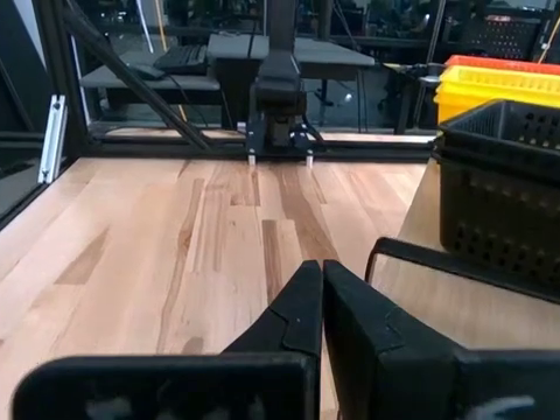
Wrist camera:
1. Give me the range from the camera to the spot at pixel (263, 99). Measure in mm. Number only.
643
2. What's the distance from my viewpoint to the spot at pixel (211, 202), in mm? Number only.
561
3. For my depth test, please say which of the spot at pixel (449, 291) and the spot at pixel (279, 331) is the farther object.
spot at pixel (449, 291)
4. How far is the spot at pixel (211, 202) from the spot at pixel (95, 223), in mm? Number only.
157
5. What's the distance to the spot at pixel (187, 226) from the camera position, in mm? Number only.
499
